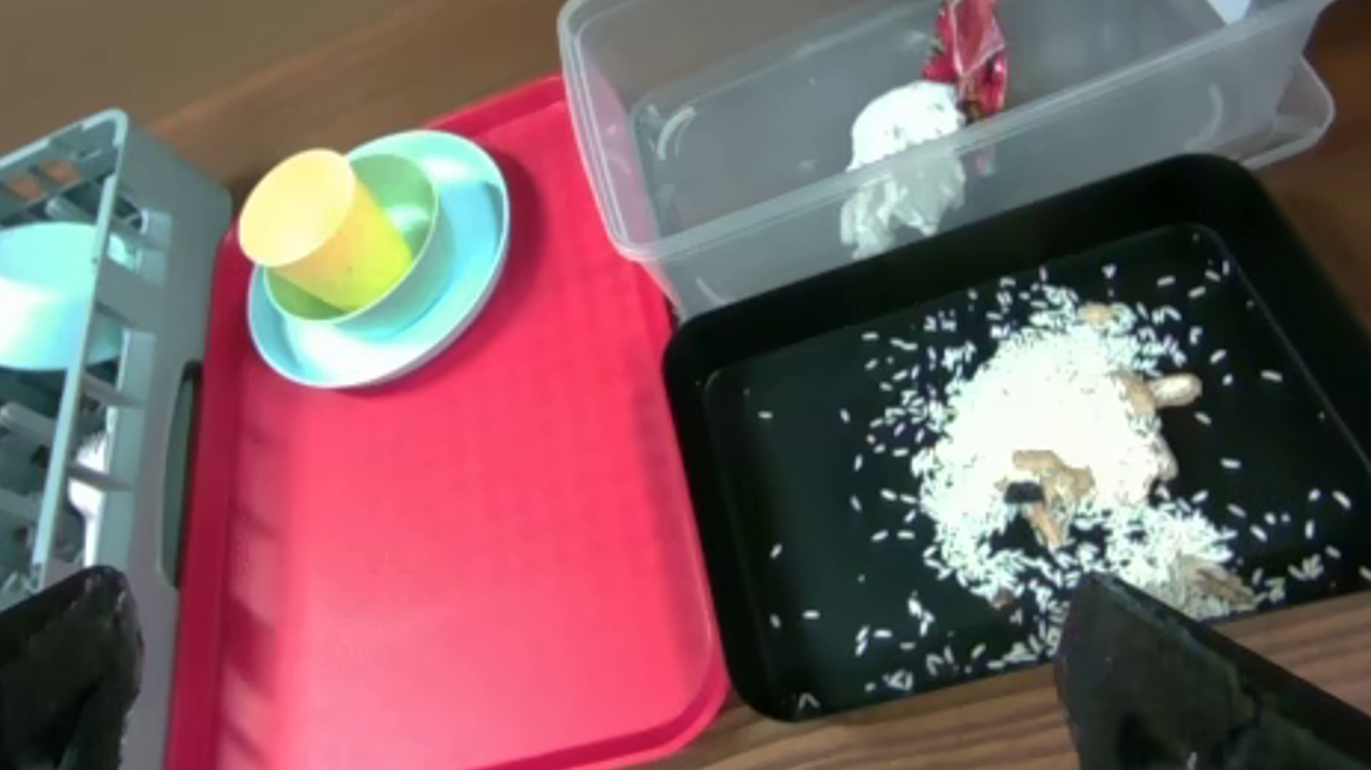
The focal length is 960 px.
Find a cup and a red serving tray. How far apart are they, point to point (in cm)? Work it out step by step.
Cup: at (321, 238), depth ≈ 51.5 cm
Red serving tray: at (451, 638), depth ≈ 46.7 cm
Offset across the image ≈ 21.0 cm
Depth offset = 51.5 - 46.7 = 4.8 cm
Total distance = sqrt(offset across the image^2 + depth offset^2) = sqrt(21.0^2 + 4.8^2) = 21.5 cm
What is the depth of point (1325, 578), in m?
0.36
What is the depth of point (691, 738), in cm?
39.8
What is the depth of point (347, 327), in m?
0.55
